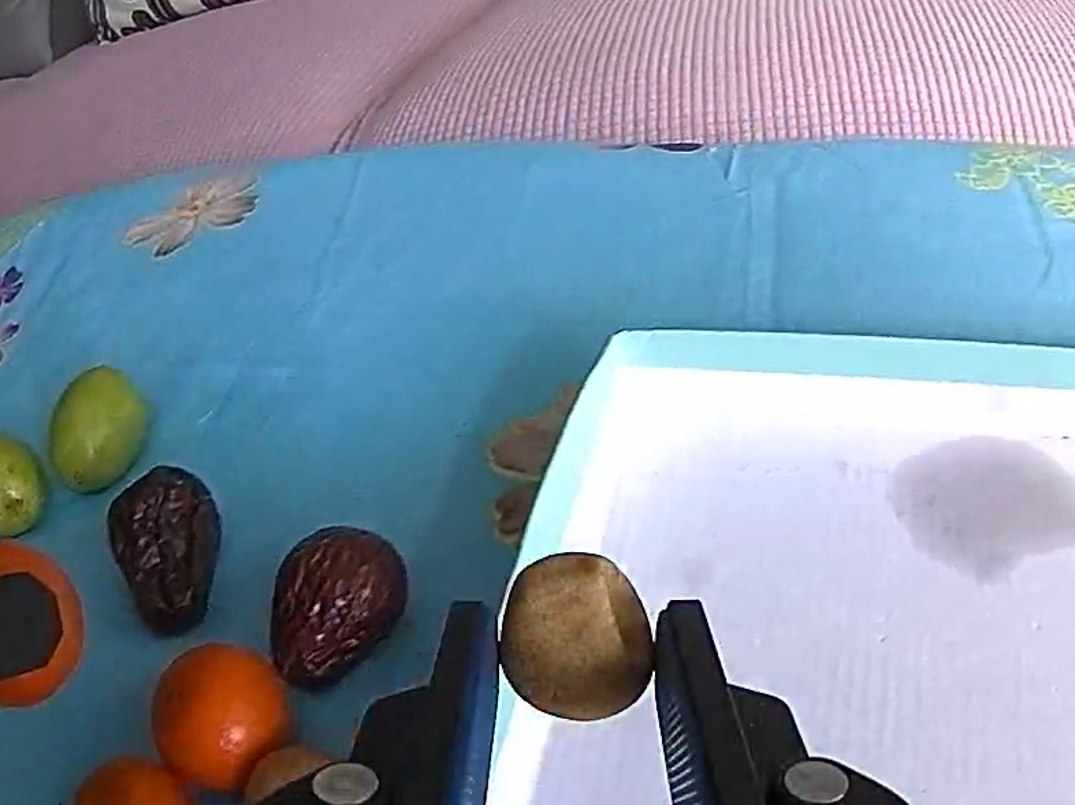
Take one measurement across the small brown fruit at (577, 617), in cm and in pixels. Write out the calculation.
Real span ≈ 2.5 cm
Edges: (577, 552), (577, 722)
Span in pixels = 722 - 552 = 170 px
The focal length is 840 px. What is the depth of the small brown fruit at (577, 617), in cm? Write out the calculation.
Depth = focal length × real span / span in pixels = 840 × 2.5 / 170 = 12.4 cm
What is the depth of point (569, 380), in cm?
28.3
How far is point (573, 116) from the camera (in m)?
0.458
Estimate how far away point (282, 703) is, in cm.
19.0
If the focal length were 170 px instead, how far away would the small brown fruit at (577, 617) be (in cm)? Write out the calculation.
Depth = focal length × real span / span in pixels = 170 × 2.5 / 170 = 2.5 cm
